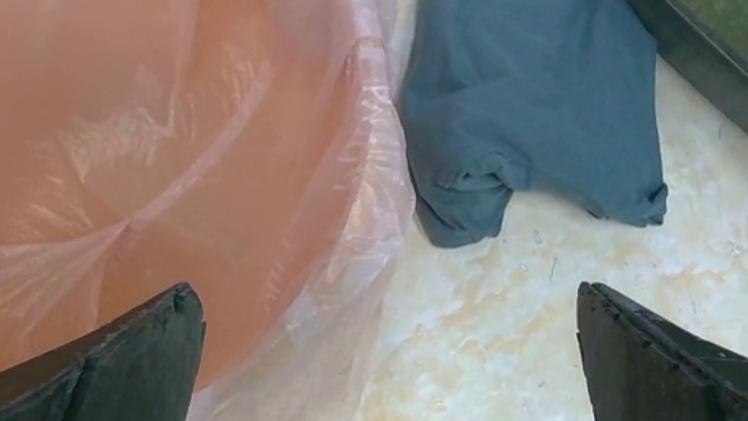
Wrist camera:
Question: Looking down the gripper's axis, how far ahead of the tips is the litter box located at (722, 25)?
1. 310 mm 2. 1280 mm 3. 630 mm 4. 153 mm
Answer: 1

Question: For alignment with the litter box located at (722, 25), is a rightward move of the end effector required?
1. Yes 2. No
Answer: 1

